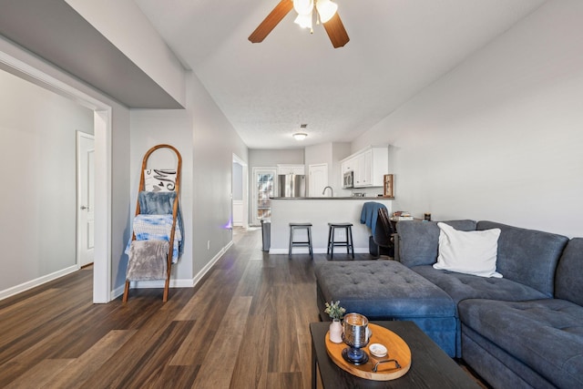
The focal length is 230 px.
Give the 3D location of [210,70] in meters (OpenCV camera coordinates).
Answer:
(-0.99, -1.53, 2.87)

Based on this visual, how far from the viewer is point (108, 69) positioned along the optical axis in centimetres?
202

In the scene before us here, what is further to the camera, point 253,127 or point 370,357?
point 253,127

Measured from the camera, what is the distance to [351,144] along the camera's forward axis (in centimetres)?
685

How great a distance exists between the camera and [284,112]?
4395 millimetres

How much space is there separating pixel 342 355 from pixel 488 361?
1.00m

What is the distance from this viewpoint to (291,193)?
7289mm

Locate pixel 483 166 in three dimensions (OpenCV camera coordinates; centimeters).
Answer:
(203, -30, 247)

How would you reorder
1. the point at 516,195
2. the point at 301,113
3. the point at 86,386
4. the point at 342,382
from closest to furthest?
1. the point at 342,382
2. the point at 86,386
3. the point at 516,195
4. the point at 301,113

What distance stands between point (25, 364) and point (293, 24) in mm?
3311

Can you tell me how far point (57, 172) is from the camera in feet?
10.6

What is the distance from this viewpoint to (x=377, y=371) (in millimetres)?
936

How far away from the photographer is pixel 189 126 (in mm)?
2916

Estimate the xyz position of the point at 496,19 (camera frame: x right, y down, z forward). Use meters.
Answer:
(1.83, -1.56, 2.08)

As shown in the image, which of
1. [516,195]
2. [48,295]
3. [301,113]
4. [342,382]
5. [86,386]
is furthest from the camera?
[301,113]

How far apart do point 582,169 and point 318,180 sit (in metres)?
5.64

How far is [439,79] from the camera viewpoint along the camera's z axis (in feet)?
10.2

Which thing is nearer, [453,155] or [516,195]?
[516,195]

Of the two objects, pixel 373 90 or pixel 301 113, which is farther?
pixel 301 113

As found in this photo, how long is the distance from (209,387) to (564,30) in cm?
355

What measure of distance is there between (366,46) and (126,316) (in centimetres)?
359

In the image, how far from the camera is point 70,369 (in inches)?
61.3

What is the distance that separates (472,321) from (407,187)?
273 centimetres
